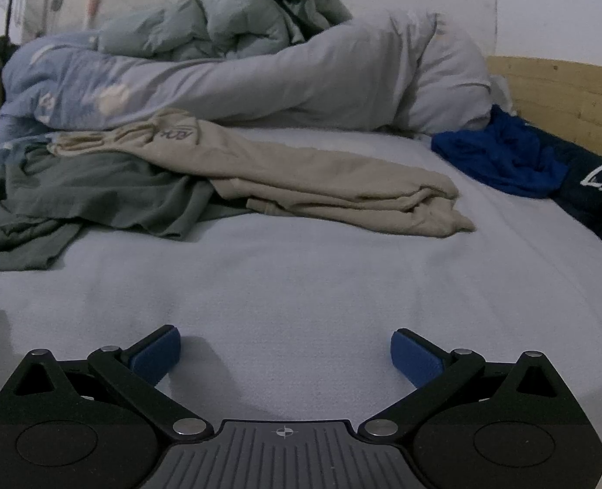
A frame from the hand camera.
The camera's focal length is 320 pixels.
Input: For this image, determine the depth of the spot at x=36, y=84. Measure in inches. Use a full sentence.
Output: The camera sees the spot at x=36, y=84 at a depth of 22.1 inches.
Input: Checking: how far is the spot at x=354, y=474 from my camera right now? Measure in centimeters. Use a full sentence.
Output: The z-distance from the camera to the spot at x=354, y=474 is 4.3 centimeters.
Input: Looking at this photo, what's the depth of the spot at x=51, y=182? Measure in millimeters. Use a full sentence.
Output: The spot at x=51, y=182 appears at a camera distance of 219 millimeters.
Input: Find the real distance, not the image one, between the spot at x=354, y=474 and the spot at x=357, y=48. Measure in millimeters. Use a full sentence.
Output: Taking depth into account, the spot at x=354, y=474 and the spot at x=357, y=48 are 741 millimeters apart.
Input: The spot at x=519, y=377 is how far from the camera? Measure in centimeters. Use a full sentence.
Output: From where the picture was taken, the spot at x=519, y=377 is about 6.6 centimeters away.
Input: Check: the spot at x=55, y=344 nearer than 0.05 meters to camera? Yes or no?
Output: No.
